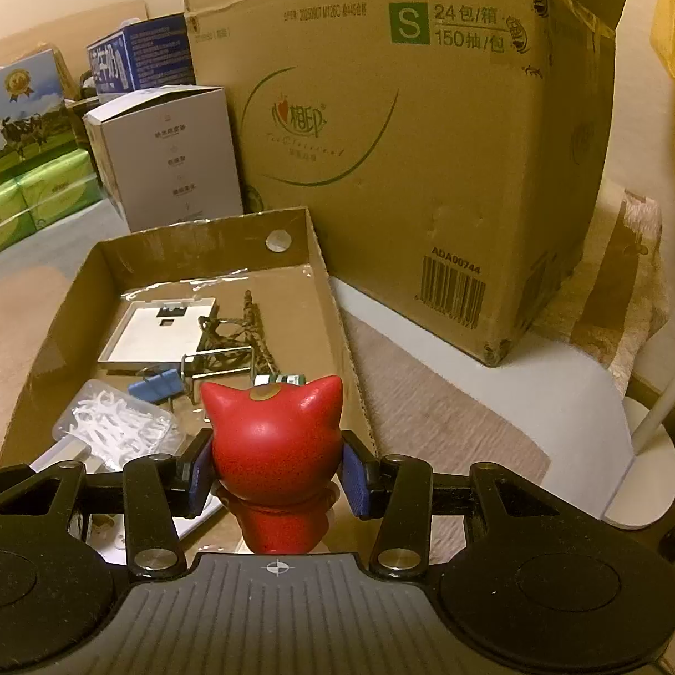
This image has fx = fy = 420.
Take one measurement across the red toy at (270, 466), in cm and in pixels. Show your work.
Real size ≈ 3.6 cm
Endpoints: (216, 470), (338, 463)
Size in pixels = √((338 - 216)² + (470 - 463)²) = 122 px
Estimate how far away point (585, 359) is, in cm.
27.5
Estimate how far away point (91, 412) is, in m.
0.265
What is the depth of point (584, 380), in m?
0.261
